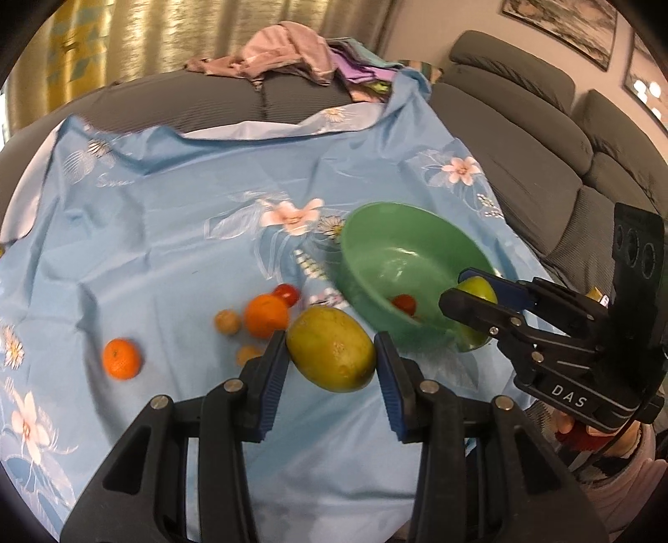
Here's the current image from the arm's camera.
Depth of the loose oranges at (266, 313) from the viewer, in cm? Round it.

That's 23 centimetres.

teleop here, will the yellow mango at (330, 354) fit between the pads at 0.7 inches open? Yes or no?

no

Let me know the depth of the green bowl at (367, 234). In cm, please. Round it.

It's roughly 34 centimetres from the lens.

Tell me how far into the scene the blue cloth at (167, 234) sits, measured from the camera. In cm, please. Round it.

Roughly 28 centimetres.

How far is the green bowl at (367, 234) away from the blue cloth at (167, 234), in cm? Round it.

I'd say 27 centimetres.

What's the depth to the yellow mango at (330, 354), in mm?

About 99 millimetres.

